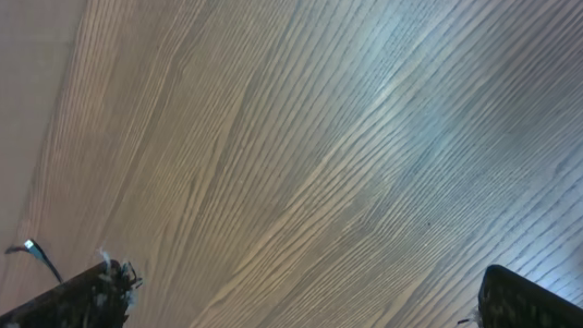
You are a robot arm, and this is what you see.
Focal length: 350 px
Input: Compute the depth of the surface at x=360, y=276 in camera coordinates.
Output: Roughly 41 centimeters from the viewpoint.
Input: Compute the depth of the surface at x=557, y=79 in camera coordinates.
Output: Roughly 28 centimeters from the viewpoint.
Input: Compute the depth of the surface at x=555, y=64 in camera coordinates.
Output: Roughly 28 centimeters from the viewpoint.
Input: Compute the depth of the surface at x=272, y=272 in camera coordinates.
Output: Roughly 47 centimeters from the viewpoint.
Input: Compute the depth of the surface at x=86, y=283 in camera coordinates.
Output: Roughly 8 centimeters from the viewpoint.
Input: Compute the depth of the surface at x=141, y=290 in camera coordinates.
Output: Roughly 60 centimeters from the viewpoint.
